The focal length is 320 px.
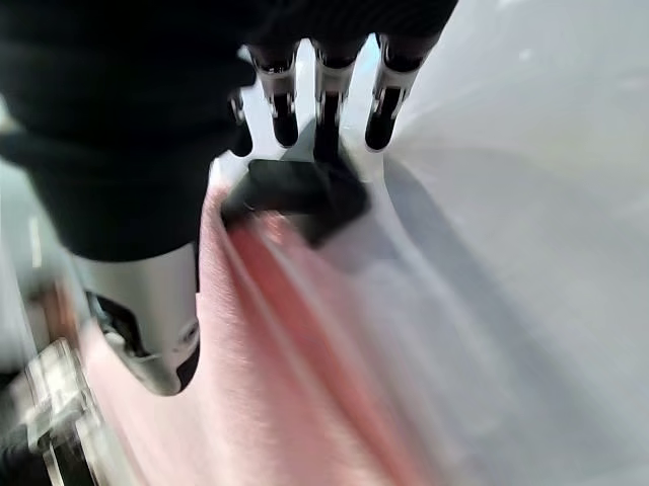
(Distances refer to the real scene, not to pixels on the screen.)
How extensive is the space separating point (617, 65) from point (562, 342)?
0.130m

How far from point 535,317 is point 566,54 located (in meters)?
0.131

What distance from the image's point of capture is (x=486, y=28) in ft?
0.593

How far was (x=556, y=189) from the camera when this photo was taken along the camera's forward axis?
157 mm

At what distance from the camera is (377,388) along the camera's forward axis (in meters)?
0.199

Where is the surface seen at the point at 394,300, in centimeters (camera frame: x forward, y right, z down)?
(19.7, 5.4, 2.5)

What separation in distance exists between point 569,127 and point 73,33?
0.646ft

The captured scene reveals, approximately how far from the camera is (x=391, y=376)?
0.194m

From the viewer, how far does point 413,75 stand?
0.409 ft

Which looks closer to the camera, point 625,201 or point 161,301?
point 161,301

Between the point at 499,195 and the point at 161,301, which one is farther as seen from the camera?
the point at 499,195

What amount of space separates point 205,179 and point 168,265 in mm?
20

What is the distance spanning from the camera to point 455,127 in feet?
0.621

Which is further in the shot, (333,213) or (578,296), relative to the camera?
(333,213)

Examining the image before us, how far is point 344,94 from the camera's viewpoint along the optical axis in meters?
0.158

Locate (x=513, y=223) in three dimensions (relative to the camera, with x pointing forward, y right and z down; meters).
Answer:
(0.168, 0.108, -0.019)

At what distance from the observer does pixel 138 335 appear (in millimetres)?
77
